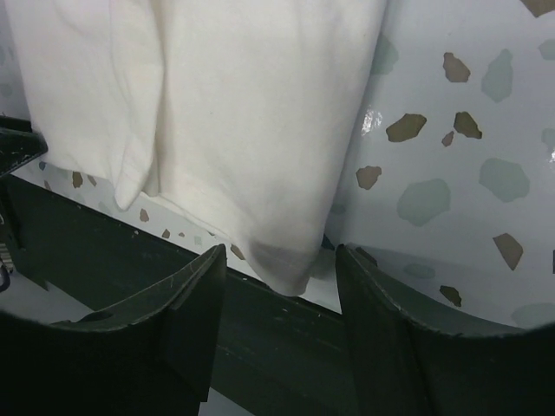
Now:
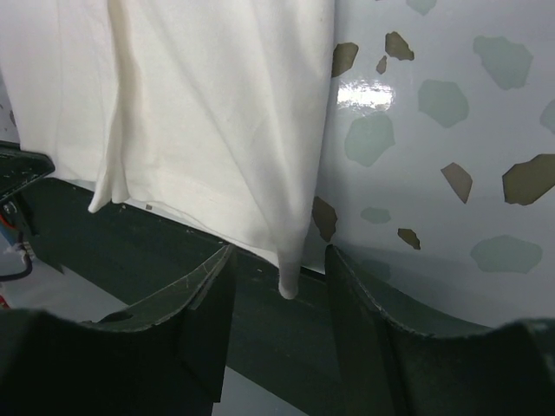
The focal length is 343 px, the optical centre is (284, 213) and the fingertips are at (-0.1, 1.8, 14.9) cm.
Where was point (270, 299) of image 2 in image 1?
[293, 339]
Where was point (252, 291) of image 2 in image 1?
[273, 329]
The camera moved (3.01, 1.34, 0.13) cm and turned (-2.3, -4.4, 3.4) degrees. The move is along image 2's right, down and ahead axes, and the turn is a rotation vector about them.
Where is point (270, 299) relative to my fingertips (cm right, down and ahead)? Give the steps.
Match in image 1: (293, 339)
Lens distortion: small
Corrected for the turn = (293, 339) rotated by (2.3, 4.4, -3.4) degrees = (326, 323)
Disparity in x = 326 - 270 = 56 px
Pixels from centre = 326 - 284 = 42 px
Depth = (focal length * move right - pixels from centre * move ahead) / disparity = (343 * 3.01 - 42 * 0.13) / 56 = (1032.43 - 5.46) / 56 = 1026.97 / 56 = 18.3 cm
Right of the camera = (x - centre x) * depth / focal length = (270 - 284) * 18.3 / 343 = -0.7 cm
Down from the camera = (y - centre y) * depth / focal length = (299 - 213) * 18.3 / 343 = 4.6 cm
From the fingertips = (right, down, depth) - fingertips = (-0.7, 4.6, 18.3) - (-0.1, 1.8, 14.9) = (-0.6, 2.8, 3.4) cm
Would closing now pinch that exact spot? no
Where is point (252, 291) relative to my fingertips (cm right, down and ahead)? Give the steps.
Match in image 1: (273, 329)
Lens distortion: small
Corrected for the turn = (273, 329) rotated by (2.3, 4.4, -3.4) degrees = (306, 314)
Disparity in x = 306 - 252 = 54 px
Pixels from centre = 306 - 284 = 22 px
Depth = (focal length * move right - pixels from centre * move ahead) / disparity = (343 * 3.01 - 22 * 0.13) / 54 = (1032.43 - 2.86) / 54 = 1029.57 / 54 = 19.1 cm
Right of the camera = (x - centre x) * depth / focal length = (252 - 284) * 19.1 / 343 = -1.8 cm
Down from the camera = (y - centre y) * depth / focal length = (291 - 213) * 19.1 / 343 = 4.3 cm
From the fingertips = (right, down, depth) - fingertips = (-1.8, 4.3, 19.1) - (-0.1, 1.8, 14.9) = (-1.7, 2.5, 4.2) cm
Would closing now pinch that exact spot? no
